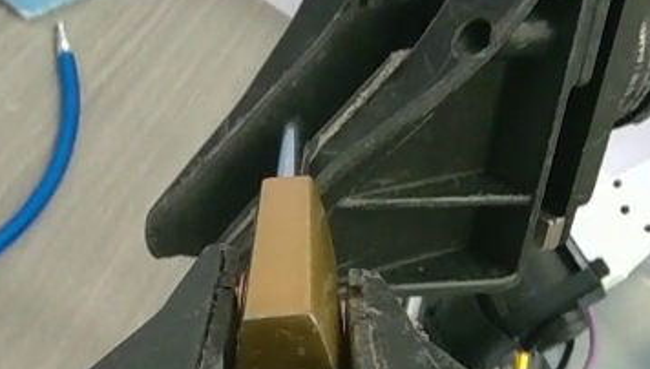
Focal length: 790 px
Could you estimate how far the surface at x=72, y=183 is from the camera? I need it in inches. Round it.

21

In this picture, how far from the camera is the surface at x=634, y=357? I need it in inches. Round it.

29

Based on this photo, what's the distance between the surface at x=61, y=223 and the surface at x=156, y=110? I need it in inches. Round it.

5

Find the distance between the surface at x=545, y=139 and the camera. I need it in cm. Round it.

19

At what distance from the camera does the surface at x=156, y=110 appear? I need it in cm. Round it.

61

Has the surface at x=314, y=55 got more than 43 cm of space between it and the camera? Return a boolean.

False

